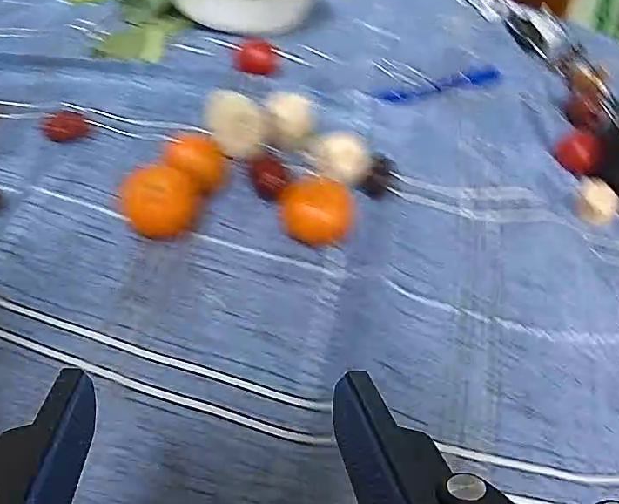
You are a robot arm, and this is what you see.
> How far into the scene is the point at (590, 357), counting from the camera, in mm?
approximately 225 millimeters
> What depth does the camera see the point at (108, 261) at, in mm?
approximately 238 millimeters
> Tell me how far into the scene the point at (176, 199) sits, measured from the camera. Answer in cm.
approximately 24.0 centimeters
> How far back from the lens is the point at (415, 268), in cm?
approximately 25.9 centimeters
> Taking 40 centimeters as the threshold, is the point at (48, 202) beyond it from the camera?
no
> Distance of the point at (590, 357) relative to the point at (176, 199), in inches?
approximately 8.2 inches
